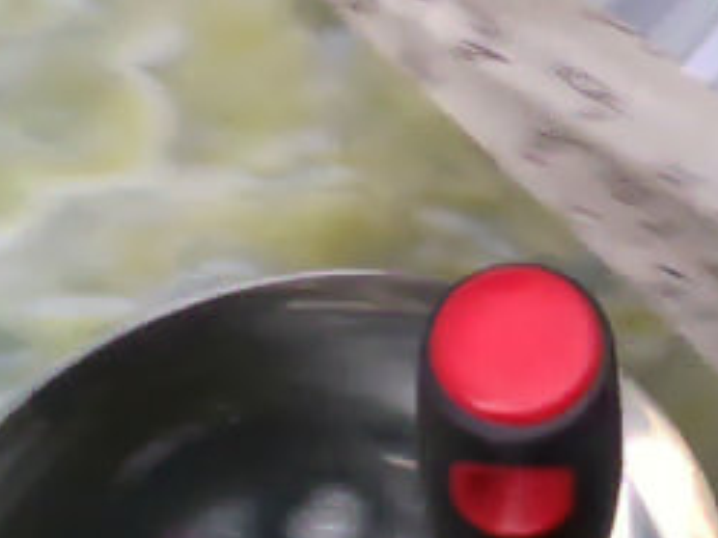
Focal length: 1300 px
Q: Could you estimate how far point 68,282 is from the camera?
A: approx. 49.0 cm
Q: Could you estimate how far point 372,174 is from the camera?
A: approx. 51.5 cm
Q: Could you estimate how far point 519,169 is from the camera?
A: approx. 53.2 cm
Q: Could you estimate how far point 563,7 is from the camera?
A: approx. 51.6 cm
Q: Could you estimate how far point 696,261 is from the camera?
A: approx. 55.4 cm
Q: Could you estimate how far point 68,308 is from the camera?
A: approx. 49.2 cm
